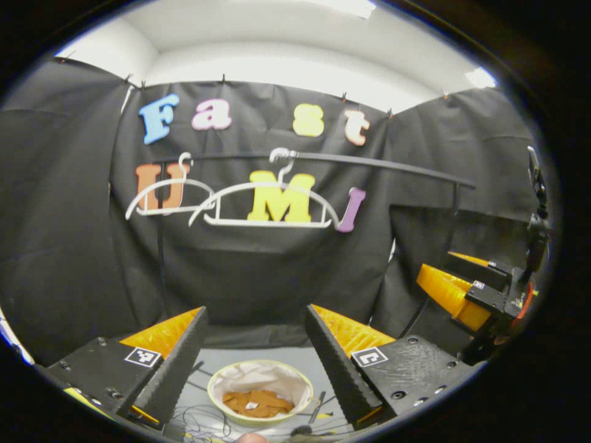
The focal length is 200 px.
How far from the camera would you say point [340, 139] is, in millimeters? Answer in a sentence.
Answer:
I'd estimate 981 mm.
Tell me the distance between the camera and point [327, 187]. Use millimeters. Tell me briefly.
Answer:
Maybe 1030 mm.
What's the distance to point [253, 243] from the camera position, in millimeters? Answer in a sentence.
Answer:
I'd say 999 mm.
What's the distance to point [137, 245] from the camera position, in millimeters? Tell me briefly.
Answer:
Estimated at 853 mm.
